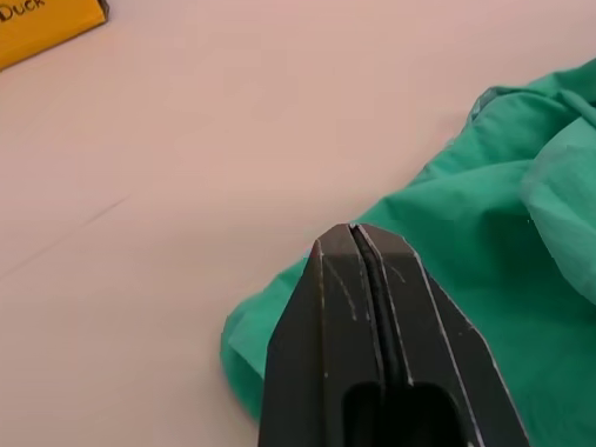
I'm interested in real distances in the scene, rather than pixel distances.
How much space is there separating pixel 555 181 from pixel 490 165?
3.2 centimetres

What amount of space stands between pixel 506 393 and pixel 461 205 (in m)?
0.10

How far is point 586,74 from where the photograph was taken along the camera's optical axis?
19.7cm

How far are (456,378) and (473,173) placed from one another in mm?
124

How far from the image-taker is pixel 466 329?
65mm

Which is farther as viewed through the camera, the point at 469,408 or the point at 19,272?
the point at 19,272

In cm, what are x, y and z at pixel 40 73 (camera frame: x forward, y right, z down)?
(33.6, -18.9, -11.0)

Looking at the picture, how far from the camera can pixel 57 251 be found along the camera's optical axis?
0.23 m

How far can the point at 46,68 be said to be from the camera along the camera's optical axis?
0.34m

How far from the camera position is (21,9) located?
33.4cm

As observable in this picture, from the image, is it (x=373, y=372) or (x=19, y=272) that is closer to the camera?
(x=373, y=372)

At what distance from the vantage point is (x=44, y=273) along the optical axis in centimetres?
22.5

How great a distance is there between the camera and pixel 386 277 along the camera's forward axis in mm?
71

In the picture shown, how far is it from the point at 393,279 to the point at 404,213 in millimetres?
94

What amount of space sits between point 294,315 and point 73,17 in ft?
1.24

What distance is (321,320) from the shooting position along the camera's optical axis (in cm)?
6.4

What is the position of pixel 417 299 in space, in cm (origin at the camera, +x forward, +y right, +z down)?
(6.7, 1.7, 1.1)

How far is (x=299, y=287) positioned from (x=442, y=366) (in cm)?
2.4

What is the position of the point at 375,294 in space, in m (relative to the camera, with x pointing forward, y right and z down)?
(0.069, 0.011, 0.010)

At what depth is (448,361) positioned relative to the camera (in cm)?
6.0
